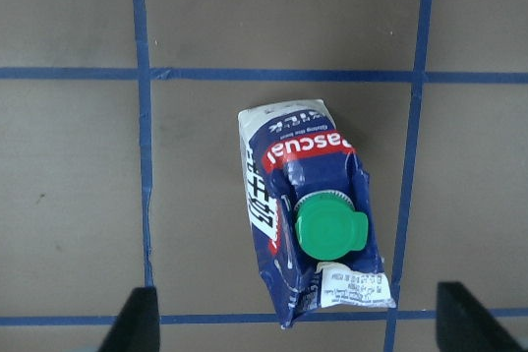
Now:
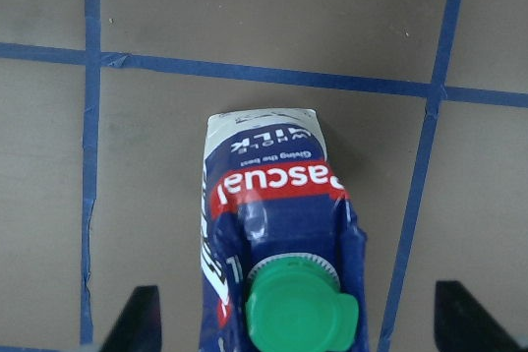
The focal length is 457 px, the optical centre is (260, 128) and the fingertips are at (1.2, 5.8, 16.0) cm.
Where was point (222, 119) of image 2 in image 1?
[252, 112]
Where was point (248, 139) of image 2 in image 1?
[280, 122]
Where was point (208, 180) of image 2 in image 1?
[255, 152]
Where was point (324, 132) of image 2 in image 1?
[333, 116]
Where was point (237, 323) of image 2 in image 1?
[290, 238]
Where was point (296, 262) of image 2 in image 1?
[325, 196]
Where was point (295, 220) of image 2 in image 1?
[322, 170]
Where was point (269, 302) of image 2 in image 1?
[310, 221]
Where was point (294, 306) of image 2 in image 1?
[326, 222]
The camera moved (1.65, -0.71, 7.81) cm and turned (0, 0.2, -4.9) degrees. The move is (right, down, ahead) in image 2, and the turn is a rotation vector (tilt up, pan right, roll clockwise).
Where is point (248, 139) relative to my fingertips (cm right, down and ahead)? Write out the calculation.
Match in image 1: (280, 122)
Lens distortion: small
With the camera's turn undone = (280, 122) rotated by (0, -0.2, 4.9) degrees = (279, 124)
Shift in x = 279 − 248 = 31 px
Pixels from centre = 279 − 260 = 19 px
Depth = (focal length × move right − pixels from centre × move ahead) ÷ shift = (457 × 1.65 − 19 × 7.81) ÷ 31 = (754.05 − 148.39) ÷ 31 = 605.66 ÷ 31 = 19.5 cm
Right of the camera = (x − centre x) × depth ÷ focal length = (248 − 260) × 19.5 ÷ 457 = -0.5 cm
Down from the camera = (y − centre y) × depth ÷ focal length = (139 − 128) × 19.5 ÷ 457 = 0.5 cm
Offset = (right, down, depth) − fingertips = (-0.5, 0.5, 19.5) − (1.2, 5.8, 16.0) = (-1.7, -5.3, 3.5) cm
Would closing now pinch that exact spot? no
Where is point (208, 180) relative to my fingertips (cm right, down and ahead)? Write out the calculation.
Match in image 1: (255, 152)
Lens distortion: small
With the camera's turn undone = (255, 152) rotated by (0, -0.2, 4.9) degrees = (251, 151)
Shift in x = 251 − 208 = 43 px
Pixels from centre = 251 − 260 = -9 px
Depth = (focal length × move right − pixels from centre × move ahead) ÷ shift = (457 × 1.65 − (-9) × 7.81) ÷ 43 = (754.05 − (-70.29)) ÷ 43 = 824.34 ÷ 43 = 19.2 cm
Right of the camera = (x − centre x) × depth ÷ focal length = (208 − 260) × 19.2 ÷ 457 = -2.2 cm
Down from the camera = (y − centre y) × depth ÷ focal length = (180 − 128) × 19.2 ÷ 457 = 2.2 cm
Offset = (right, down, depth) − fingertips = (-2.2, 2.2, 19.2) − (1.2, 5.8, 16.0) = (-3.4, -3.6, 3.2) cm
Would closing now pinch that exact spot? no
